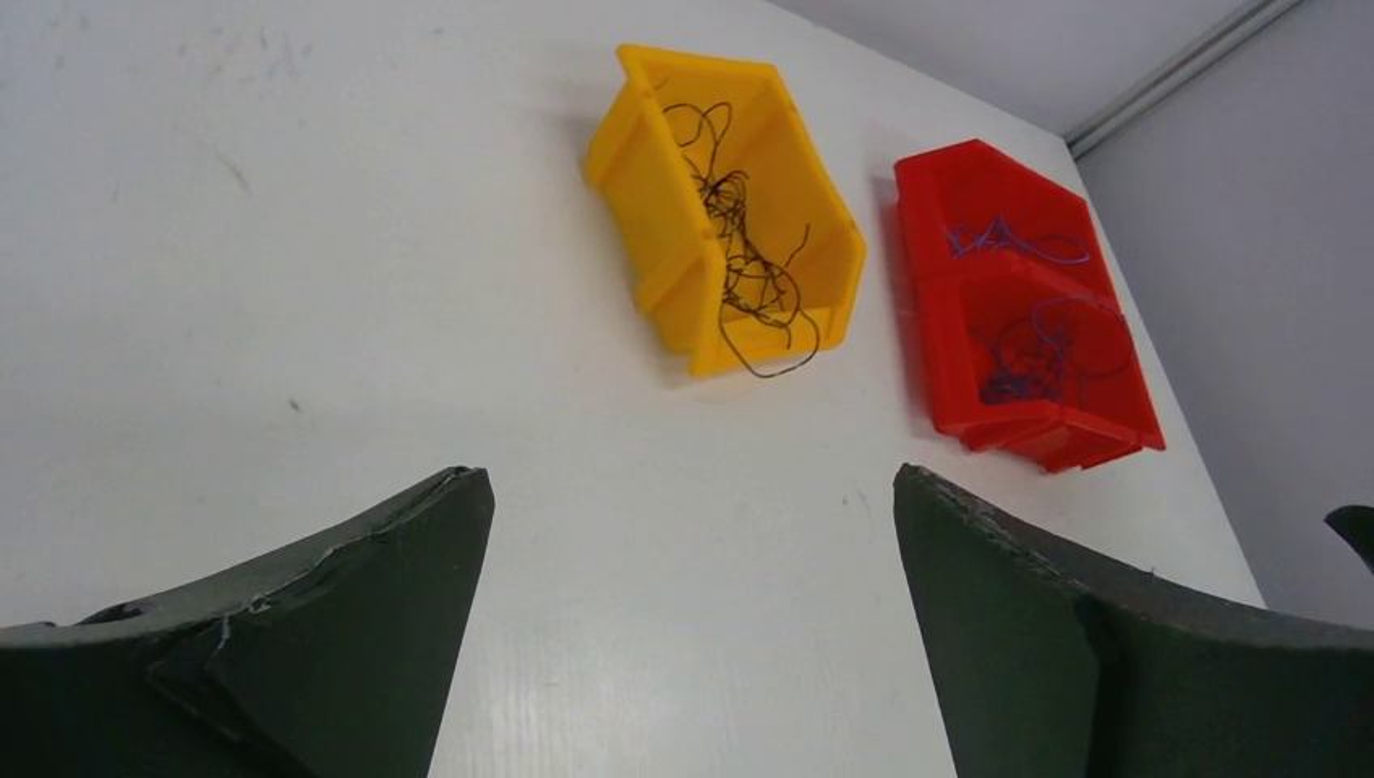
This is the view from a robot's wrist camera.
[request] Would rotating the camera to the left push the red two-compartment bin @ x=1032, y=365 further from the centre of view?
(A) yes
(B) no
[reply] (A) yes
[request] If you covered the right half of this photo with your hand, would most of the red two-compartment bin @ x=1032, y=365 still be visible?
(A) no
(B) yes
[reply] (A) no
